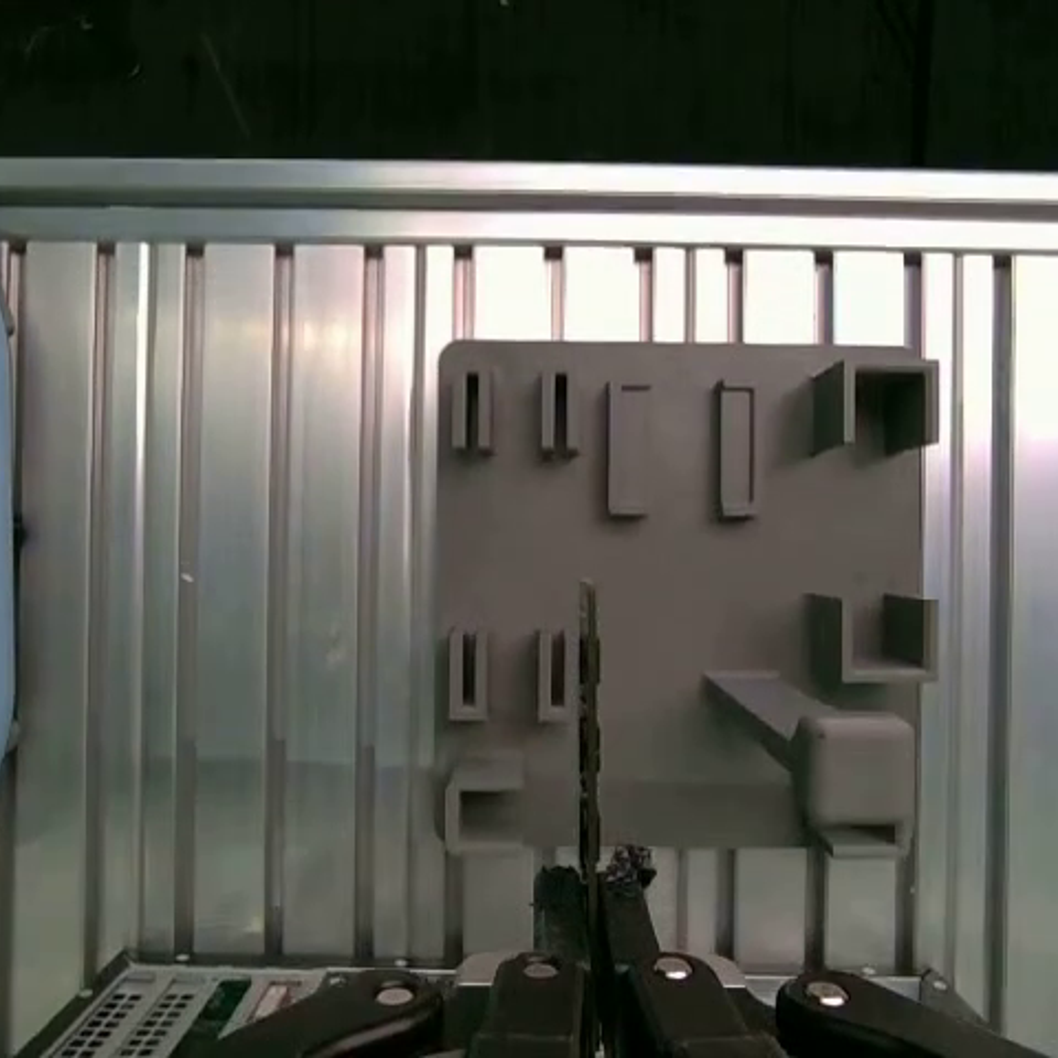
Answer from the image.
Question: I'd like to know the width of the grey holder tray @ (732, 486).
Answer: Maybe 19.7 centimetres.

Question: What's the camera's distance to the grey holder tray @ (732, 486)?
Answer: 36.3 centimetres.

